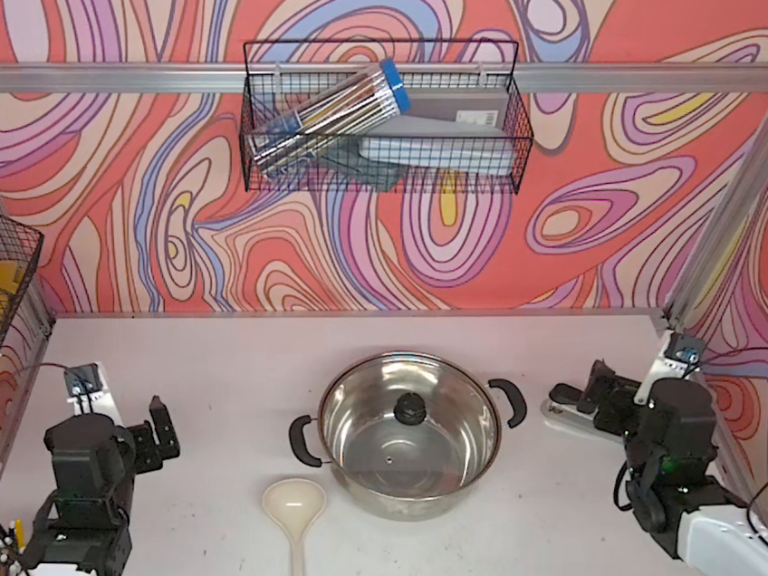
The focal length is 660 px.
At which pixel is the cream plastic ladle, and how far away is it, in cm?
(299, 503), 94.6 cm
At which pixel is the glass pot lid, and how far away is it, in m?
(406, 425), 0.915 m
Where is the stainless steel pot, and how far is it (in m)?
(399, 435), 1.059 m
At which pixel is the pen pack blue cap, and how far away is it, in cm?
(378, 92), 79.4 cm
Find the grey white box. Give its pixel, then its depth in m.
(445, 130), 0.896 m
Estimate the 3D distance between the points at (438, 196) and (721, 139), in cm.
42.6
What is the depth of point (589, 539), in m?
0.95
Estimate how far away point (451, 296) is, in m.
1.24
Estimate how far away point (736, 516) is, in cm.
60.3
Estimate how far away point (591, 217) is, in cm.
112.5
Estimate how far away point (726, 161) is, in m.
1.04
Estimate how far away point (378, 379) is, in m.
0.95
